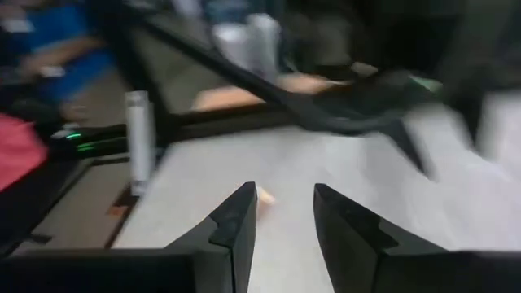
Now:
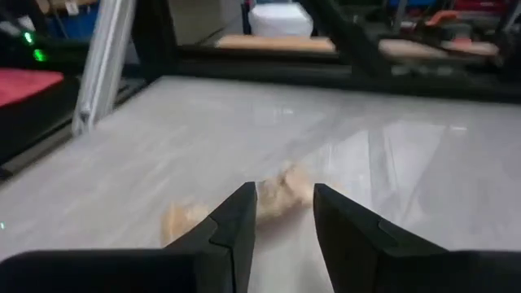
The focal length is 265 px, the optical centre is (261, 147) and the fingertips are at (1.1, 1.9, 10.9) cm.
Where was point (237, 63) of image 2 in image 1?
[221, 120]
